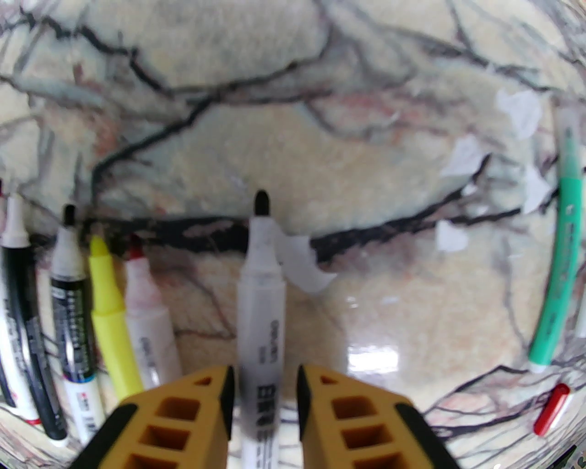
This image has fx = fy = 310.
Which way, rightward or leftward in the camera's view, must the red-tipped marker at (x=146, y=311) be slid to knock into the black-tipped marker at (x=262, y=293)?

rightward

Which direction, right or left in the image, do you nudge the red-tipped marker at (x=146, y=311) to move it farther from the black-tipped marker at (x=262, y=293)?

left

